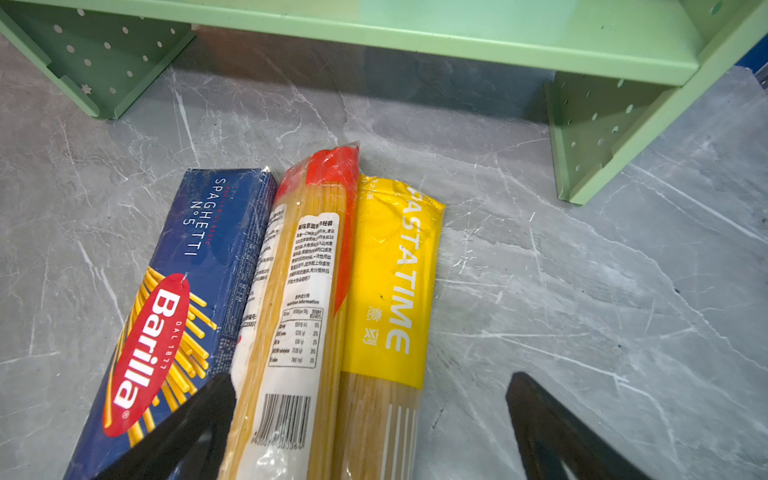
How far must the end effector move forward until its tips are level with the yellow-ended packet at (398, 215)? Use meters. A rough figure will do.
0.13 m

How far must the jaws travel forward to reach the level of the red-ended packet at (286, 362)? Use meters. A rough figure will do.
0.04 m

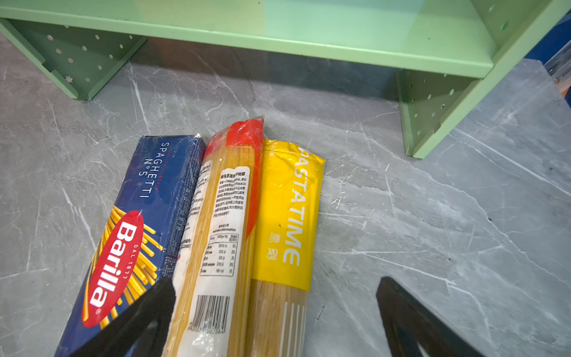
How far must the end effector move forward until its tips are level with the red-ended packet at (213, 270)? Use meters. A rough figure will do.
0.04 m

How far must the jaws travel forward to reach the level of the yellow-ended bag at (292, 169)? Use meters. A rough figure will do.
0.14 m

